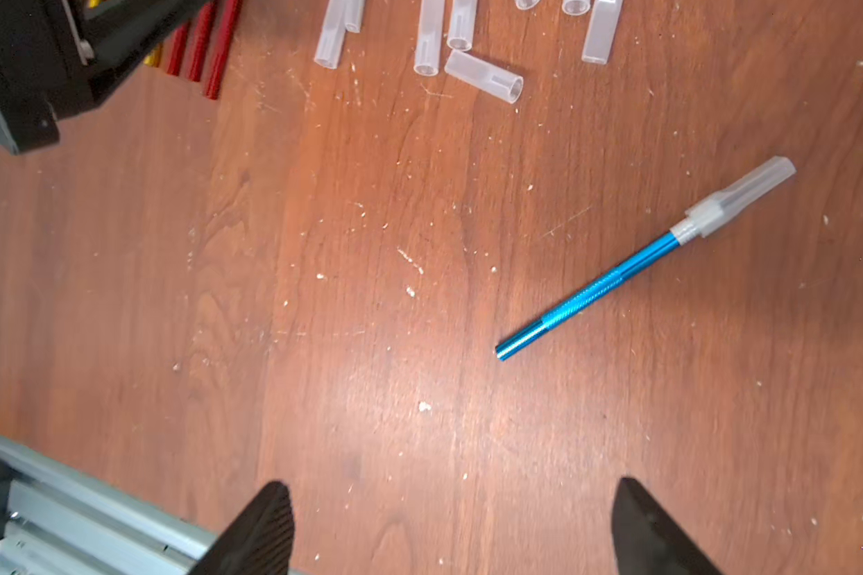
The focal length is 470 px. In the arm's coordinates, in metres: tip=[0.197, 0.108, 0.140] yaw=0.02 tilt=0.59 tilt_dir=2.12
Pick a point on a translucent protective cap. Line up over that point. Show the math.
Translucent protective cap: pixel (719, 208)
Going straight down, the gripper lands at: (545, 368)
Error right in the image ≈ 0.072 m
Error up in the image ≈ 0.069 m
Image right, in the arm's axes = (cos(yaw), sin(yaw)) = (cos(0.02), sin(0.02)) = (1.000, 0.020)
Image up, in the arm's axes = (-sin(yaw), cos(yaw)) = (-0.020, 1.000)
Move = error right * image right + error up * image up = 0.072 * (1.000, 0.020) + 0.069 * (-0.020, 1.000) = (0.071, 0.070) m
Target = tip + move = (0.197, 0.108) + (0.071, 0.070) = (0.268, 0.178) m
Length of the move = sqrt(0.071^2 + 0.070^2) = 0.100 m
Lined up to begin with (within 0.02 m)? 0.100 >= 0.02, so no
